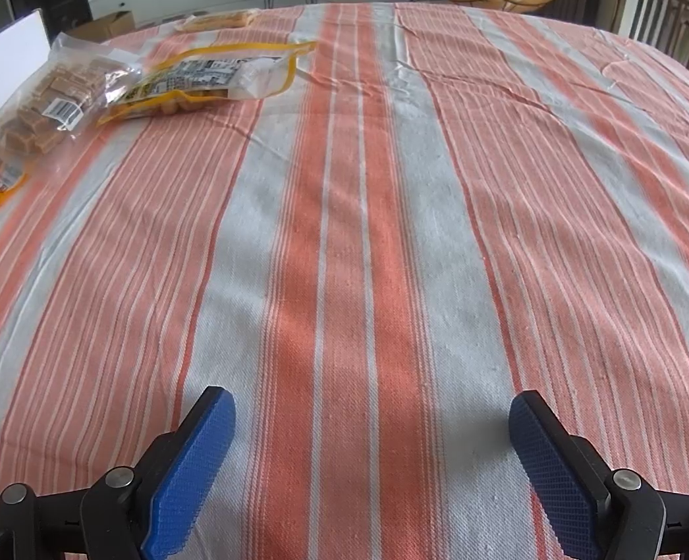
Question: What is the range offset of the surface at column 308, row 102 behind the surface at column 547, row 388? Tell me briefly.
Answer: Something like 12.1 centimeters.

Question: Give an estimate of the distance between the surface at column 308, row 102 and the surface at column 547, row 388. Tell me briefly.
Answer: 20.9 centimeters or so.

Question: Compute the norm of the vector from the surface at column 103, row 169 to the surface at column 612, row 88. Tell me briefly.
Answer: Looks like 39.0 centimeters.

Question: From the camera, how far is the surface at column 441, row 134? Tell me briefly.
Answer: 20.8 centimeters, roughly.

